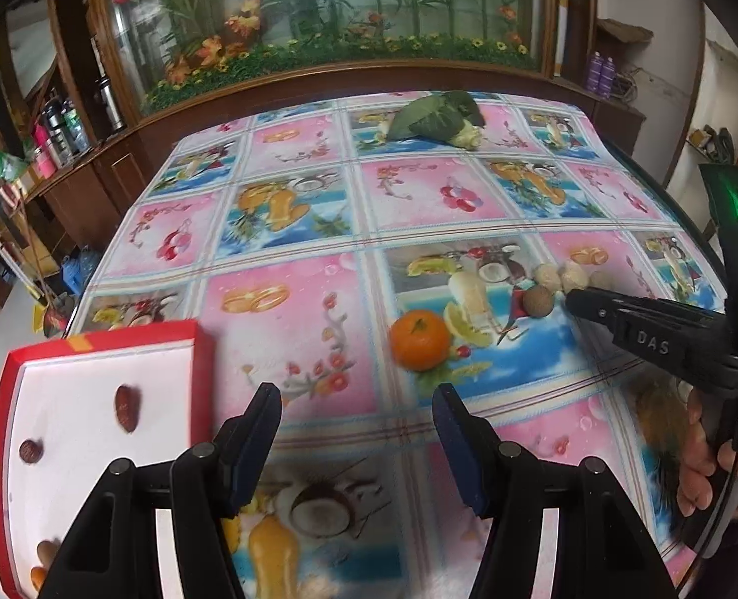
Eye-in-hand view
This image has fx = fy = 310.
**Question:** quick check: the spot at <379, 212> or the red tray located at <109, 340> closer to cam?
**Answer:** the red tray located at <109, 340>

**Question:** From where the camera sits, does the orange located at <420, 340> lie nearer than the spot at <494, 313>? (Y/N)
**Answer:** Y

**Question:** What's the distance to the spot at <611, 398> from the camera position? Roughly is fine.
**Answer:** 154 mm

**Question:** Estimate the real-world distance between the orange located at <420, 340> and the red tray located at <109, 340>. Roughly is fine.
**Answer:** 220 mm

**Question:** What's the camera's distance to the spot at <563, 461>? Roughly is fine.
**Answer:** 135 mm

